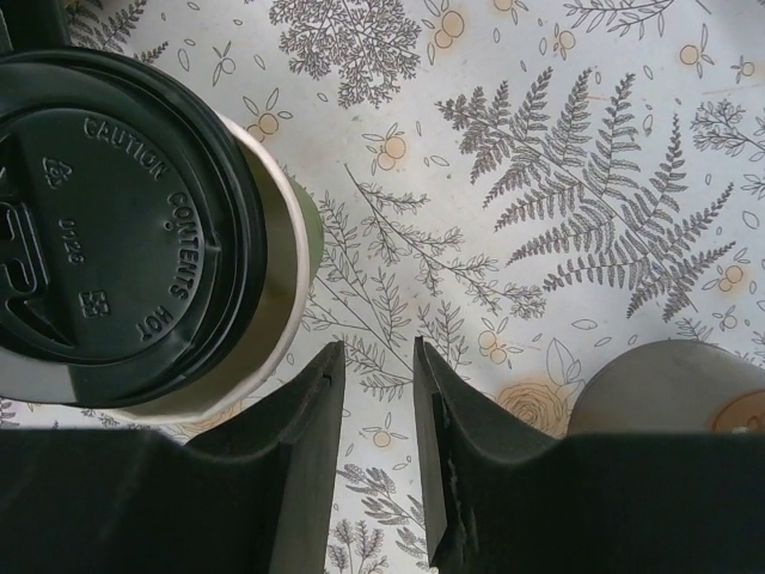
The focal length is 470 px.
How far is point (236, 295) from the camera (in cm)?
11.4
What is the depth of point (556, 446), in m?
0.037
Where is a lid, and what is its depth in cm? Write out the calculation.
Pixel: (114, 227)
Edge pixels: (134, 61), (134, 404)
Apparent size = 404 - 61 = 343 px
Physical size ≈ 8.1 cm
Depth = focal length × physical size / apparent size = 470 × 8.1 / 343 = 11.1 cm
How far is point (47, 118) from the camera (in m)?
0.103
